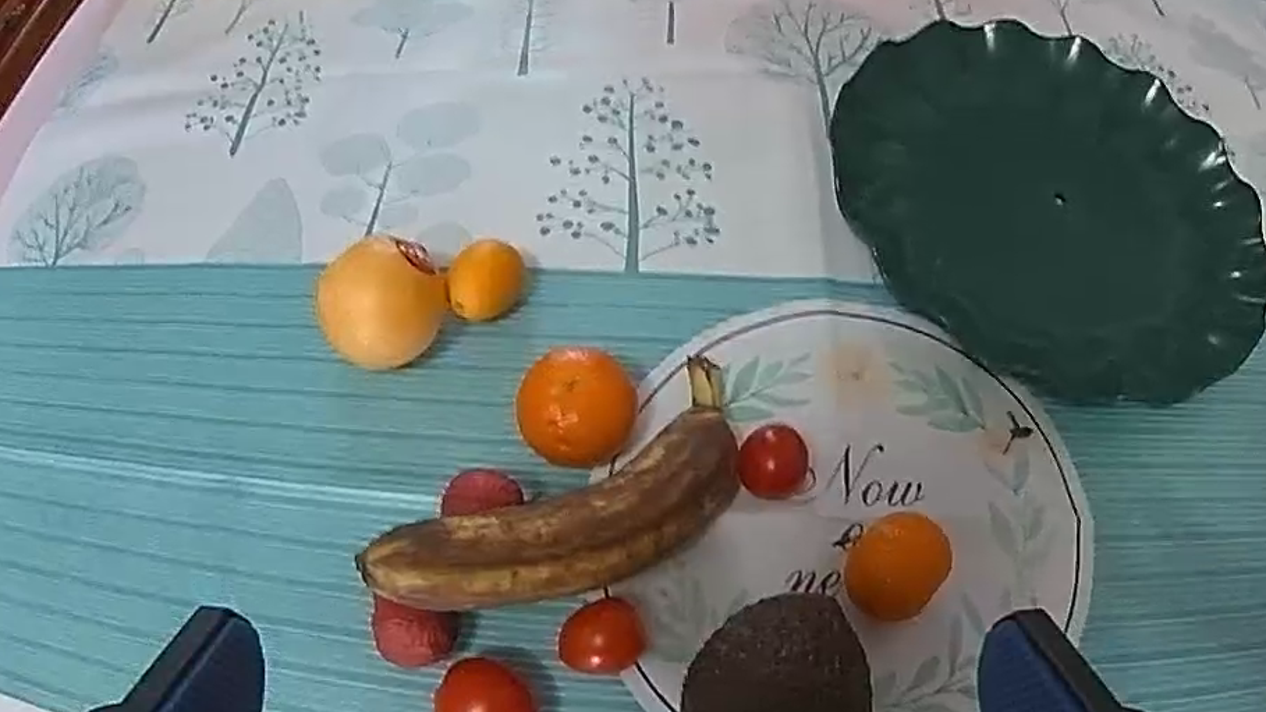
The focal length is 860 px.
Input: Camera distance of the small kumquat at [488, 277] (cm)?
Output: That's 35.3 cm.
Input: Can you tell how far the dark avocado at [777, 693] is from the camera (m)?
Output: Estimated at 0.241 m.
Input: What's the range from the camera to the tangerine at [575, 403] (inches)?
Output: The depth is 12.3 in.
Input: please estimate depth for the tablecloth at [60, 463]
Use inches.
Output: Its depth is about 13.6 in.
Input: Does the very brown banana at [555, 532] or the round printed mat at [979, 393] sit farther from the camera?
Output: the round printed mat
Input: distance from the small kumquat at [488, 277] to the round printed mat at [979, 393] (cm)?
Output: The distance is about 21.4 cm.
